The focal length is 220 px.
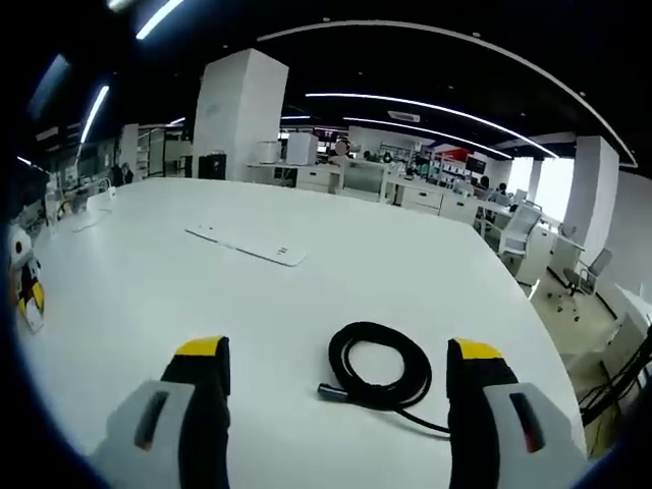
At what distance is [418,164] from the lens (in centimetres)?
523.7

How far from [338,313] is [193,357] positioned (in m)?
0.189

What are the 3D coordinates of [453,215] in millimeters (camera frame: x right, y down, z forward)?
(1154, -337, 1906)

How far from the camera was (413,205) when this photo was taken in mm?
2008

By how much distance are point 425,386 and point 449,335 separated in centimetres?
9.2

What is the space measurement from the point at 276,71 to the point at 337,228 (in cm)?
362.6

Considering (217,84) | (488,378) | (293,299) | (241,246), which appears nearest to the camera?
(488,378)

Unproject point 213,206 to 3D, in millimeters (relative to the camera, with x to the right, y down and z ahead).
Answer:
(-391, -135, 587)

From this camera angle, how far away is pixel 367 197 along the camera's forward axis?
1970 mm

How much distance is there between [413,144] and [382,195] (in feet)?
14.471

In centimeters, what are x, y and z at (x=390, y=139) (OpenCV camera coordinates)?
(148.4, -309.5, 535.6)

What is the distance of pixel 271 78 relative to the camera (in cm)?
250.6

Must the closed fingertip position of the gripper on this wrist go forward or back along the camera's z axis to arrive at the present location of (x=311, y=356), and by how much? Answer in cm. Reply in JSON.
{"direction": "forward", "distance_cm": 5.6}

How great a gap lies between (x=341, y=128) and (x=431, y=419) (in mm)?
6161

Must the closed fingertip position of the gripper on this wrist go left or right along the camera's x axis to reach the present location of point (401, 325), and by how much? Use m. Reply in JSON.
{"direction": "right", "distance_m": 0.064}

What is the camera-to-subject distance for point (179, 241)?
0.351 metres

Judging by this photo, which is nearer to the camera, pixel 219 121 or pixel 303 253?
pixel 303 253

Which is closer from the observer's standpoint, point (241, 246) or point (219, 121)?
point (241, 246)

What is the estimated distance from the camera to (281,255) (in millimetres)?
355

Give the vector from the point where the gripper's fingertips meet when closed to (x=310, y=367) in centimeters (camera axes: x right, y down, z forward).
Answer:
(-3.6, 5.0, 4.4)

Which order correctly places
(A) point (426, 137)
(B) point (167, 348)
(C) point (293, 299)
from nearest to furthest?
(B) point (167, 348), (C) point (293, 299), (A) point (426, 137)

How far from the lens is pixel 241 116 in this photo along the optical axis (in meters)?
2.342

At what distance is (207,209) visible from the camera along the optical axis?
550 mm

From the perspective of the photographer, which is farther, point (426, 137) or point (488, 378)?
point (426, 137)

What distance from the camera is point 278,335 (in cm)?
20.1

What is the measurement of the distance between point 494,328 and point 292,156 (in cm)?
254.2

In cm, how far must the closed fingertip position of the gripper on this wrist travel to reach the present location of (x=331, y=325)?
10.4
